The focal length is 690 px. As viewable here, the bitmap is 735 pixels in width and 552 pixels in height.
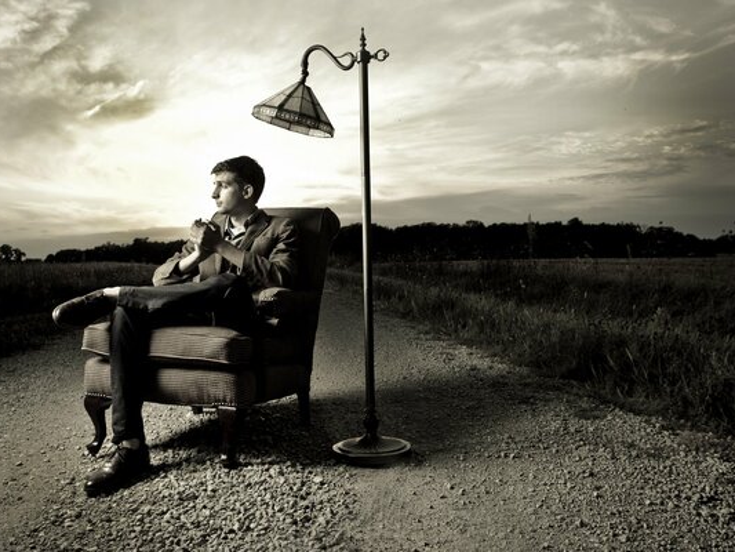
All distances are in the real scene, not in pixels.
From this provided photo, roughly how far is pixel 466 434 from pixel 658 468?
3.54 ft

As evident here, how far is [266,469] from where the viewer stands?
359 cm

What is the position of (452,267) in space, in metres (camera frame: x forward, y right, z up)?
(11.83, 1.46, 0.15)

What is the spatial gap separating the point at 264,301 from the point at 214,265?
716mm

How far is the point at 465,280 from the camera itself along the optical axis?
424 inches

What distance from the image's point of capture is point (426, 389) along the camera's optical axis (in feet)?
17.2

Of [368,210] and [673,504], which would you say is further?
[368,210]

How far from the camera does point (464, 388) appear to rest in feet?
17.0

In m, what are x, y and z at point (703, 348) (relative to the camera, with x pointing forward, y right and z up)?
(5.23, 2.55, -0.55)

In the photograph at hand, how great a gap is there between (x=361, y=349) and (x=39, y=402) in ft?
9.53

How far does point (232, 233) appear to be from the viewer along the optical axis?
14.7 feet

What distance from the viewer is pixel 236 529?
2943 millimetres

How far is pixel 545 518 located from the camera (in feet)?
9.71

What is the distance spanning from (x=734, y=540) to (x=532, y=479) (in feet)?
2.99

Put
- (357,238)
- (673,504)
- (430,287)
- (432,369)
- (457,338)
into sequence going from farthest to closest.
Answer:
(357,238)
(430,287)
(457,338)
(432,369)
(673,504)

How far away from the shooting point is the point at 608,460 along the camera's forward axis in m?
3.62

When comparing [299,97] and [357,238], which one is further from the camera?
[357,238]

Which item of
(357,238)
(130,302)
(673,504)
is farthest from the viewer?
(357,238)

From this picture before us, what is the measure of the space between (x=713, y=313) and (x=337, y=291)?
20.8ft

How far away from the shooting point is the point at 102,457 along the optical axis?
3997 millimetres

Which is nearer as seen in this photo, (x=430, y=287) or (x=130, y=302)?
(x=130, y=302)

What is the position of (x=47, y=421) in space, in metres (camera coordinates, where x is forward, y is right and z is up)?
(4.70, -2.15, -0.98)

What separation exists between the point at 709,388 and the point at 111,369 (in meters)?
3.57
